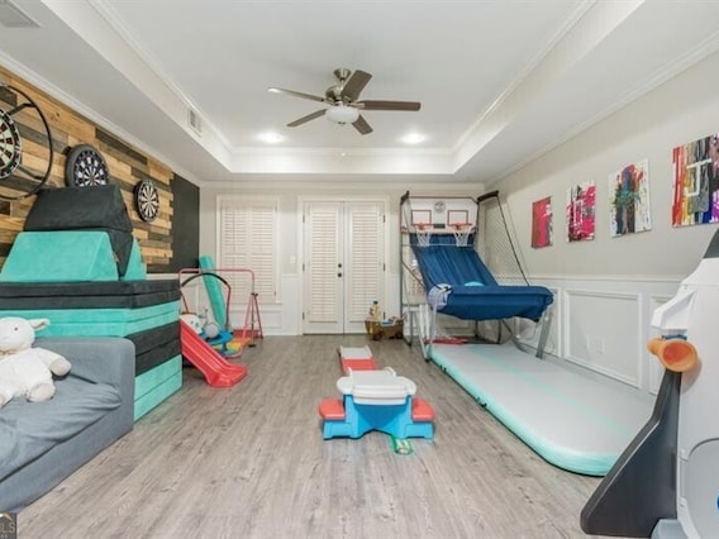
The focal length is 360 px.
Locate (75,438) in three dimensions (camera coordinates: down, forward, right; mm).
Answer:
(853, 1764, -1436)

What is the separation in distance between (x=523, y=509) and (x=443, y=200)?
175 inches

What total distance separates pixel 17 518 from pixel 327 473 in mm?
1282

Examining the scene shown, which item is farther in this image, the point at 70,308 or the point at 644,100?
the point at 644,100

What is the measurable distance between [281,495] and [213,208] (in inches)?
197

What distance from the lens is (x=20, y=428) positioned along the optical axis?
1.50m

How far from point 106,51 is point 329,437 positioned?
2.92 m

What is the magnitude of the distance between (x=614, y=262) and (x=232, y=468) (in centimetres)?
325

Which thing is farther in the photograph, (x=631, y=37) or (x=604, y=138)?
(x=604, y=138)

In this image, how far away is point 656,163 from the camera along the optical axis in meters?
2.72

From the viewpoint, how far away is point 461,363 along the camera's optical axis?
3633 millimetres

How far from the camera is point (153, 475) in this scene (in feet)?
5.75

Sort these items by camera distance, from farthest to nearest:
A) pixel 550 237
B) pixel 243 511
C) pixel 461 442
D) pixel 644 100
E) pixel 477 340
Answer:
1. pixel 477 340
2. pixel 550 237
3. pixel 644 100
4. pixel 461 442
5. pixel 243 511

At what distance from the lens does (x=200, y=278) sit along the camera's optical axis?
18.0ft

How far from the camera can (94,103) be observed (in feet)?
9.72

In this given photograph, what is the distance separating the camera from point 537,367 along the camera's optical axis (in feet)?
11.6

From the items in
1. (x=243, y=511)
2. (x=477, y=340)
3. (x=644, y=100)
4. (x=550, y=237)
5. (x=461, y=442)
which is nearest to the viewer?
(x=243, y=511)

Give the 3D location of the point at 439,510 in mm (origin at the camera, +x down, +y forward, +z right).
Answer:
(1017, 1548, 336)

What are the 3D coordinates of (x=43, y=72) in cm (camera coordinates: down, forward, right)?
(-141, 249, -226)

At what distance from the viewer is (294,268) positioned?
19.3 ft

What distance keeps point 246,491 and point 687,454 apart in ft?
5.74

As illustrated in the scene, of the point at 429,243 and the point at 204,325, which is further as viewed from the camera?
the point at 429,243

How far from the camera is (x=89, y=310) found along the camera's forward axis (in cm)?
227
